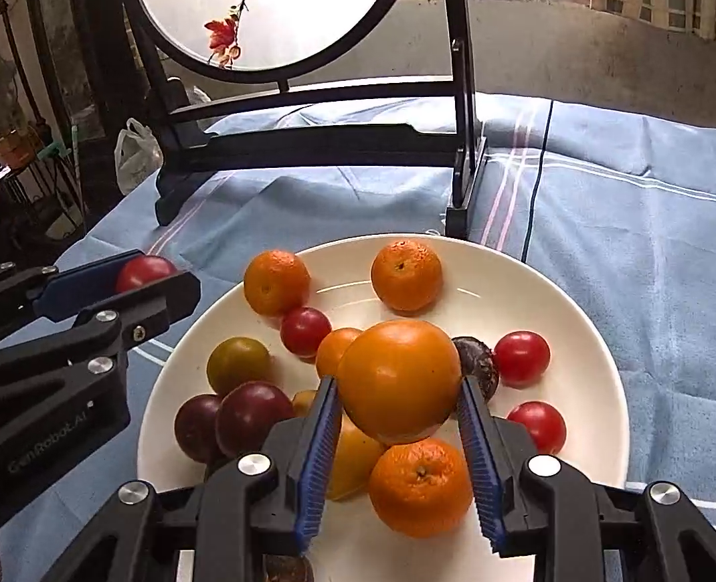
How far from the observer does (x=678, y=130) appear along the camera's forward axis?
36.8cm

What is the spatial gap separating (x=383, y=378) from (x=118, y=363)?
7.3 centimetres

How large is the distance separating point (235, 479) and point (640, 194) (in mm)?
387

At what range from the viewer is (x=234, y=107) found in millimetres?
380

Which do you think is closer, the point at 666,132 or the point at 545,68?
the point at 666,132

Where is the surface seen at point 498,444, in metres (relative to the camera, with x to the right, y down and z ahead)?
(0.030, 0.034, 0.082)

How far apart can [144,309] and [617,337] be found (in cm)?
25.0

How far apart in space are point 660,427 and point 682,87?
3.031 ft

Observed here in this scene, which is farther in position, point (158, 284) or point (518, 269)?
point (518, 269)

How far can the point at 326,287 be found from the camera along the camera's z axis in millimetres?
278

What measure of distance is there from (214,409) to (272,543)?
0.146 meters

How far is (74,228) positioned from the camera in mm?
1893

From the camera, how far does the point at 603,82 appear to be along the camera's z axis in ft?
2.460

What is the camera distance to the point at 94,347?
9.7 cm

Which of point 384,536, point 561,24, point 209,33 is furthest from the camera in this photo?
point 561,24

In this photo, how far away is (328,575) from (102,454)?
0.180 metres

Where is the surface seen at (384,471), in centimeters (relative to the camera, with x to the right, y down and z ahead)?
(1.0, 7.5, 16.0)

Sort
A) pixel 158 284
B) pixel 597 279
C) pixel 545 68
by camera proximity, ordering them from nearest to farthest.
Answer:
pixel 158 284 < pixel 597 279 < pixel 545 68

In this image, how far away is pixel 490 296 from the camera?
0.787 feet

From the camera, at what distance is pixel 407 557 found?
0.158 meters

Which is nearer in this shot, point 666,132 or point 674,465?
point 674,465

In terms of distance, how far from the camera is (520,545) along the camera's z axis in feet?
0.197

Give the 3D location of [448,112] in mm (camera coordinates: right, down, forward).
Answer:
(108, -222, 471)
